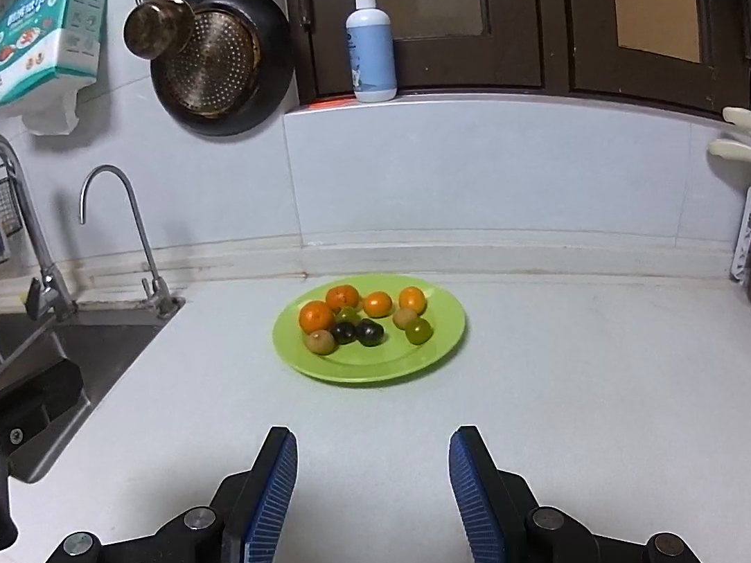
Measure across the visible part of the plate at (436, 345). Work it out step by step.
Physical span: about 21.6 cm
Edge pixels: (271, 337), (466, 321)
Span in the image = sqrt((466 - 271)^2 + (337 - 321)^2) = 196 px
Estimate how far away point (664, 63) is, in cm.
43.8
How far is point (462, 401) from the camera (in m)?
0.380
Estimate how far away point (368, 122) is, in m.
0.514
